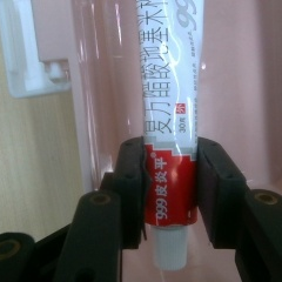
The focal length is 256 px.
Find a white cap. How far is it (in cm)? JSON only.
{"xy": [170, 249], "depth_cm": 9.1}
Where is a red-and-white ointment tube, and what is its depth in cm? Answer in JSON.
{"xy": [169, 135], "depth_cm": 7.7}
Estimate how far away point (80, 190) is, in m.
0.210
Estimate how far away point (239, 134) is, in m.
0.216
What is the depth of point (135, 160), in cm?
8.0
